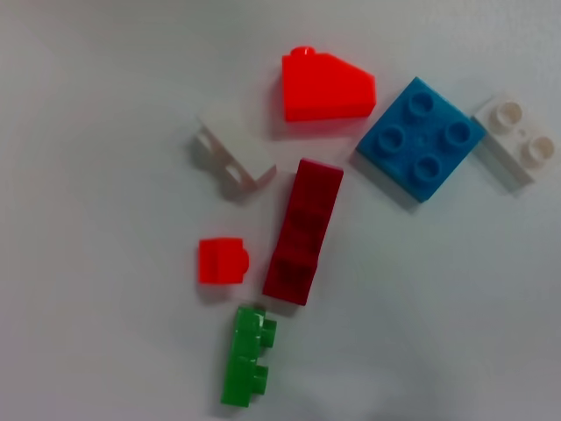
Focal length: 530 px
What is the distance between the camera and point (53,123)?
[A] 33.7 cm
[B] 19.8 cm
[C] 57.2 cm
B
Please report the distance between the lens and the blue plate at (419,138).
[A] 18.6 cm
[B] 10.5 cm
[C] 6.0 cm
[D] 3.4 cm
A
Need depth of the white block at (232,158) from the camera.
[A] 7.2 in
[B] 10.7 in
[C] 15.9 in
A
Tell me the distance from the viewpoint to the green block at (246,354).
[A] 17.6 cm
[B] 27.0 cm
A
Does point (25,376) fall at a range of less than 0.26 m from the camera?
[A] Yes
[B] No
A
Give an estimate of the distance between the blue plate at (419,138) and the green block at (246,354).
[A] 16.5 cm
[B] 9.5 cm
B
